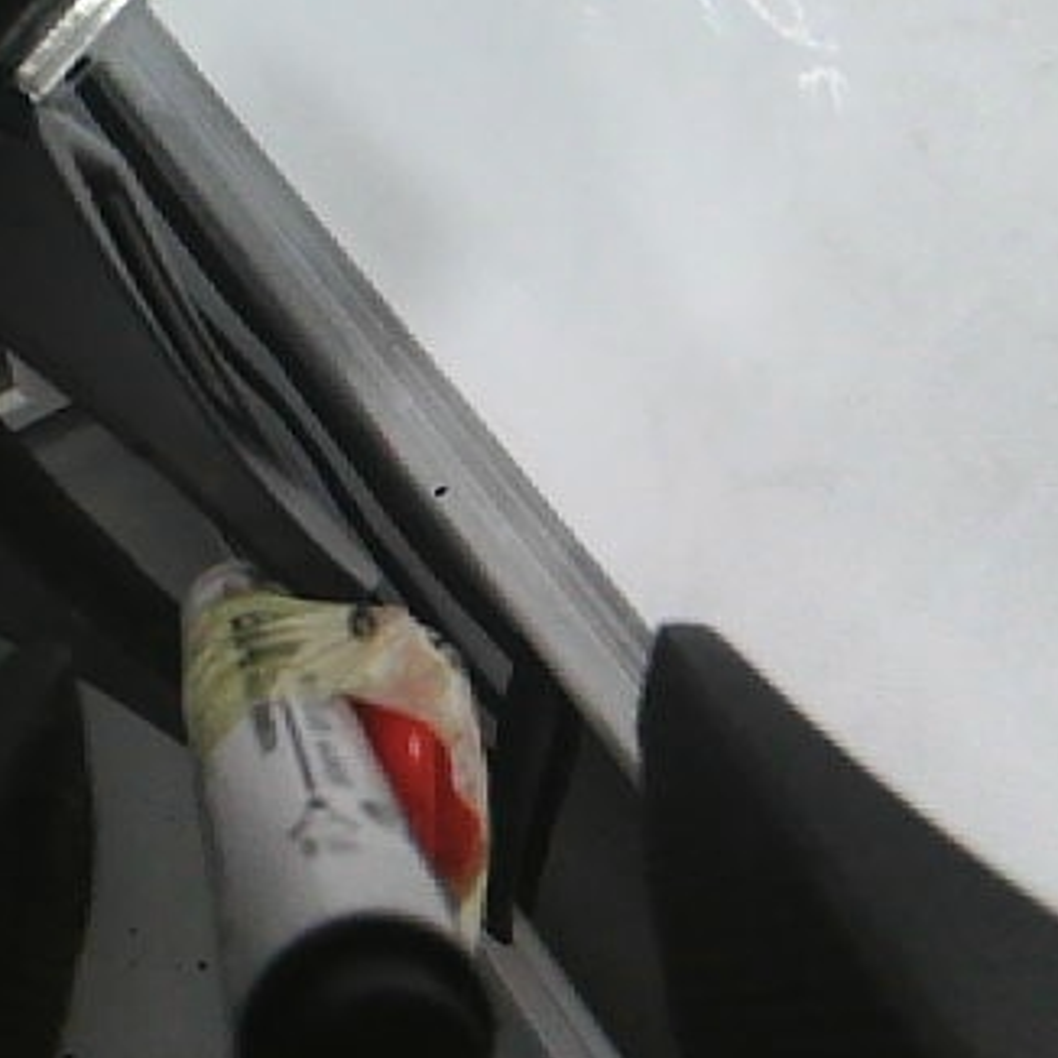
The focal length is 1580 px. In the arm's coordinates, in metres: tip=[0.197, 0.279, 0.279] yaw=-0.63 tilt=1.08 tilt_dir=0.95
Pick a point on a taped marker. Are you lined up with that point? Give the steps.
Taped marker: pixel (313, 829)
Going straight down, the gripper lands at: (378, 754)
Offset right in the image ≈ -0.005 m
Offset up in the image ≈ -0.011 m
Image right, in the arm's axes = (cos(yaw), sin(yaw)) = (cos(-0.63), sin(-0.63)) = (0.808, -0.589)
Image up, in the arm's axes = (-sin(yaw), cos(yaw)) = (0.589, 0.808)
Move = offset right × image right + offset up × image up = -0.005 × (0.808, -0.589) + (-0.011) × (0.589, 0.808) = (-0.011, -0.006) m
Goal = tip + move = (0.197, 0.279) + (-0.011, -0.006) = (0.186, 0.273) m
Length of the move = √((-0.011)² + (-0.006)²) = 0.013 m
Lined up (within 0.02 m)? 0.013 < 0.02, so yes
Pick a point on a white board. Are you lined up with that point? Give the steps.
White board: pixel (877, 131)
Going straight down, the gripper lands at: (378, 754)
Offset right in the image ≈ 0.085 m
Offset up in the image ≈ 0.145 m
Image right, in the arm's axes = (cos(yaw), sin(yaw)) = (cos(-0.63), sin(-0.63)) = (0.808, -0.589)
Image up, in the arm's axes = (-sin(yaw), cos(yaw)) = (0.589, 0.808)
Move = offset right × image right + offset up × image up = 0.085 × (0.808, -0.589) + 0.145 × (0.589, 0.808) = (0.154, 0.067) m
Goal = tip + move = (0.197, 0.279) + (0.154, 0.067) = (0.351, 0.346) m
Length of the move = √(0.154² + 0.067²) = 0.168 m
Lined up (within 0.02 m)? 0.168 ≥ 0.02, so no
